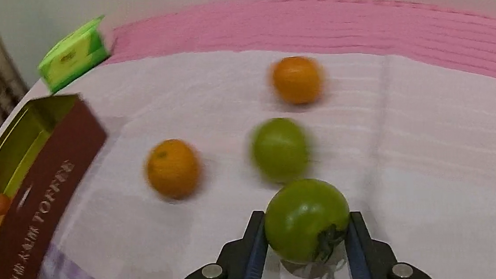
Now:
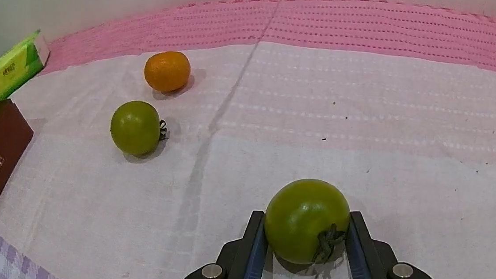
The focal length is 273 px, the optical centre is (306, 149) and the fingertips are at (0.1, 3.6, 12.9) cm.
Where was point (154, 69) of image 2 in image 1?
[287, 76]
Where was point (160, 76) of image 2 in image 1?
[294, 84]
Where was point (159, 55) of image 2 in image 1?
[290, 59]
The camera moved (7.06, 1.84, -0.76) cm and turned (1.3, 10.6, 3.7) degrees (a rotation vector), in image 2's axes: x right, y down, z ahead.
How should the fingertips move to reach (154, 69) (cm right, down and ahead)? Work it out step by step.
Same point in image 1: (287, 76)
Lens distortion: too large to triangulate
Depth by eye ≈ 18.7 cm
Right of the camera ≈ -12.1 cm
Down from the camera ≈ -6.3 cm
Offset = (right, down, depth) - fingertips = (-12.1, -6.3, 18.7) - (0.1, 3.6, 12.9) = (-12.2, -9.9, 5.8) cm
Between the fingers? no
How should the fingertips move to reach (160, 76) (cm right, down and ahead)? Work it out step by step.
Same point in image 1: (294, 84)
Lens distortion: too large to triangulate
Depth by eye ≈ 18.8 cm
Right of the camera ≈ -11.5 cm
Down from the camera ≈ -5.7 cm
Offset = (right, down, depth) - fingertips = (-11.5, -5.7, 18.8) - (0.1, 3.6, 12.9) = (-11.6, -9.3, 5.9) cm
Between the fingers? no
